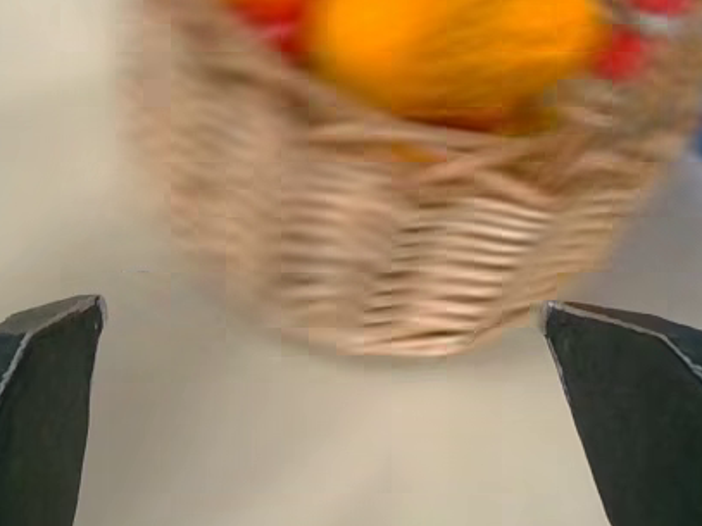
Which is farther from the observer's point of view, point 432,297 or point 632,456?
point 432,297

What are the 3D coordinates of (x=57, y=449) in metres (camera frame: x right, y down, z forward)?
(-0.035, 0.022, 0.078)

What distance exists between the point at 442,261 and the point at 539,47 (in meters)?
0.070

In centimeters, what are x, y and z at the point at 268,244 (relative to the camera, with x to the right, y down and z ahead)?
(-2.5, -0.6, 20.4)

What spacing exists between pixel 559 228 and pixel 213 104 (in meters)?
0.101

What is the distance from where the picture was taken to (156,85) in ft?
0.637

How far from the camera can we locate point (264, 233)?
0.202 meters

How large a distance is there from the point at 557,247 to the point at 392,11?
0.083 meters

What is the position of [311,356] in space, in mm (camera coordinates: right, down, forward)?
(-14, 32, 233)

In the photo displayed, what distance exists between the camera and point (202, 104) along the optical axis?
0.185 m

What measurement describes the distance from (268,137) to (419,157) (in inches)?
1.55

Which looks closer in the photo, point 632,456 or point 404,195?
point 632,456

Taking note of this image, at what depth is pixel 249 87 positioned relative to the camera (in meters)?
0.170

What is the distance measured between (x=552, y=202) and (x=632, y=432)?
102 mm

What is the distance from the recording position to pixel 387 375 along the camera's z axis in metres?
0.238

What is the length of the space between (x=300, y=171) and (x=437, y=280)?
0.169 ft

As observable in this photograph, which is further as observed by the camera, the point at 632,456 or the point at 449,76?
the point at 449,76

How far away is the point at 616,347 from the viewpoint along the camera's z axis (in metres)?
0.091

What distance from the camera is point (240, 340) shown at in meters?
0.228

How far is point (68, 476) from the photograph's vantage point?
0.082 m

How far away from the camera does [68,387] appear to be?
3.23 inches
